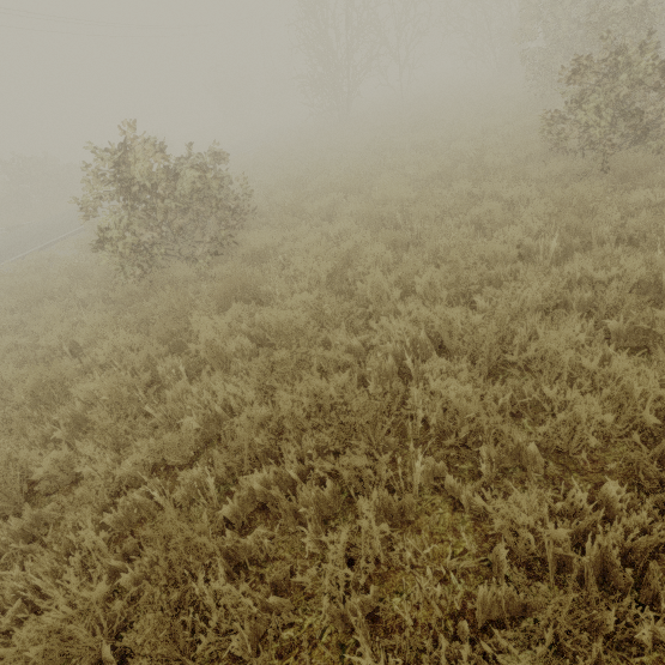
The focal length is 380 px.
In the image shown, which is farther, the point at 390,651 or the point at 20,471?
the point at 20,471

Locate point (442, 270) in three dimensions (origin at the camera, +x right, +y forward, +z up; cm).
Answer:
(138, 487, 80)

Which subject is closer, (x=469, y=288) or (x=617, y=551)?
(x=617, y=551)

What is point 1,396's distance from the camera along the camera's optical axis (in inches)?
202

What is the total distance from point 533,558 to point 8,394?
623cm

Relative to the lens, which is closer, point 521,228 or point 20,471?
point 20,471

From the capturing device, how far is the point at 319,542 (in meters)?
2.82

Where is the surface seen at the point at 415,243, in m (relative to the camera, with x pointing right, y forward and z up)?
(1.48, 6.91, 1.62)

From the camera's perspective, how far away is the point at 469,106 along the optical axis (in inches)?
647

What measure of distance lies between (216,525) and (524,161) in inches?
367

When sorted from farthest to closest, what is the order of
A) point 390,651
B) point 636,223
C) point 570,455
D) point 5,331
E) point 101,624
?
point 5,331 → point 636,223 → point 570,455 → point 101,624 → point 390,651

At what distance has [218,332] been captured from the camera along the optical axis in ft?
17.2

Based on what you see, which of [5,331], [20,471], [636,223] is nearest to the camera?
[20,471]

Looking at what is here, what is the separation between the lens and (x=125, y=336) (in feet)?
17.4

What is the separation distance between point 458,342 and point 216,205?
5.98 metres

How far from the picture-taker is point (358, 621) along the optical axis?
2264mm

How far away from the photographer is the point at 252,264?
24.3 ft

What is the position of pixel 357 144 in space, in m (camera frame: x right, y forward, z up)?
(0.97, 14.88, 7.46)

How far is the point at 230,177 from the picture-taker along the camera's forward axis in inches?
365

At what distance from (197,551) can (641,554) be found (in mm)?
2768

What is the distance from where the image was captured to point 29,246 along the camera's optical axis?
554 inches

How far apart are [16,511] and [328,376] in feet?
10.9
